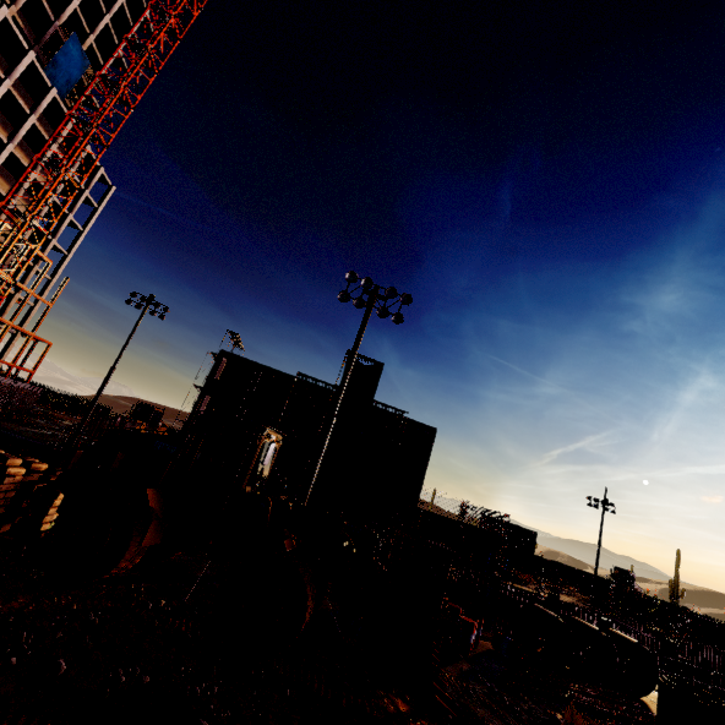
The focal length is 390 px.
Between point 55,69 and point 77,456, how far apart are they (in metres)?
55.0

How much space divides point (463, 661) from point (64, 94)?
212 feet

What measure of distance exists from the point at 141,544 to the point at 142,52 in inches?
1865

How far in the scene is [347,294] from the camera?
15629mm

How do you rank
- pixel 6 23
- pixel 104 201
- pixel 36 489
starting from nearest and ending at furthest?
pixel 36 489 → pixel 6 23 → pixel 104 201

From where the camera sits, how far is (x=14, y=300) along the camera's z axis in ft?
154

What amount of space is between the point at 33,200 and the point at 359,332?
32.8m

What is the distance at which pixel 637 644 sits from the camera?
1439cm

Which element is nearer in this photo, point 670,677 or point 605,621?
point 670,677

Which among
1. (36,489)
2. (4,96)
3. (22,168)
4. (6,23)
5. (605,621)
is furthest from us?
(22,168)

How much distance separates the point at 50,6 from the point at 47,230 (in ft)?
115

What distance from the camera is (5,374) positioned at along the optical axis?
148 feet

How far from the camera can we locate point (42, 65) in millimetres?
43986

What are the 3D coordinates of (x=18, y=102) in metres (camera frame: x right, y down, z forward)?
(-34.05, -25.89, 38.51)

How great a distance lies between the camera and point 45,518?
404 inches

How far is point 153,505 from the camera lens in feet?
29.6

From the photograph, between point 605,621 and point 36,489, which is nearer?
point 36,489

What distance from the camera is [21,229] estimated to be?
30.7m

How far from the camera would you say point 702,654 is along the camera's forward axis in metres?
37.6

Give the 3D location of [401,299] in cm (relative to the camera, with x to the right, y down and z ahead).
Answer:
(154, -255, 1556)

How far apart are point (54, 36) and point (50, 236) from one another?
22606mm

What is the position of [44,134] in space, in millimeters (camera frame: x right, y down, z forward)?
(-34750, -25071, 42536)
